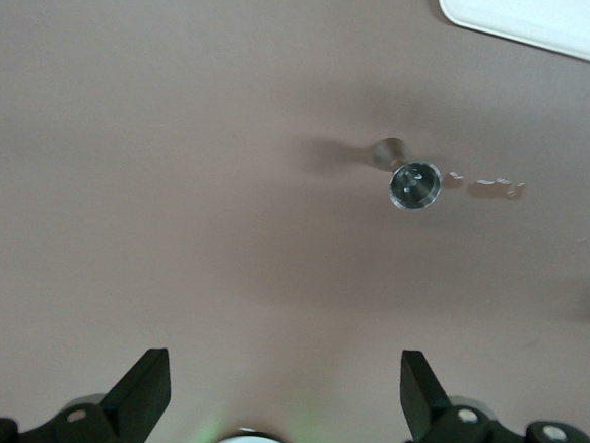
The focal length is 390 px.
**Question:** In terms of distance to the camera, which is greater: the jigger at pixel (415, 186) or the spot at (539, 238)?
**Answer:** That would be the spot at (539, 238).

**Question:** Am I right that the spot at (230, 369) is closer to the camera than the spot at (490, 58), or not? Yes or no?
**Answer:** no

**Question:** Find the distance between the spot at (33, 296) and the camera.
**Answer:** Around 53.1cm.

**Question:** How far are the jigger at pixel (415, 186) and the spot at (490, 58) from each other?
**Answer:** It comes to 18.7cm.

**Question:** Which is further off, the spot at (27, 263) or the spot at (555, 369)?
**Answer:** Farther: the spot at (555, 369)

